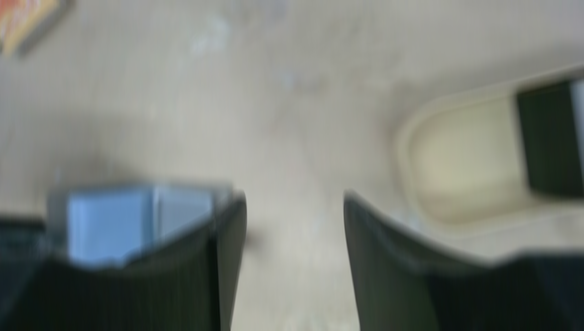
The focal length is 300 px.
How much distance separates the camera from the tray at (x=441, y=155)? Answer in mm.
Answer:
roughly 267 millimetres
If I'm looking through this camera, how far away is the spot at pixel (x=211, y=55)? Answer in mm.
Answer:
roughly 268 millimetres
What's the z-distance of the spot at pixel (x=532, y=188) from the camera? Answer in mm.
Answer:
roughly 258 millimetres
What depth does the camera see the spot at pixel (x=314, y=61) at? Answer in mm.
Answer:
roughly 263 millimetres
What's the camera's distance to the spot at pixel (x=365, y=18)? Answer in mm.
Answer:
roughly 256 millimetres
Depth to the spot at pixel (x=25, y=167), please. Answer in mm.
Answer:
roughly 292 millimetres
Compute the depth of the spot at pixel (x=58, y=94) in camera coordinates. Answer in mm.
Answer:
roughly 280 millimetres
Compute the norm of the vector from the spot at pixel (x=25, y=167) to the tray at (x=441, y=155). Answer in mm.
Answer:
roughly 398 millimetres
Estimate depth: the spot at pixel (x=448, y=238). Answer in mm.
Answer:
roughly 276 millimetres
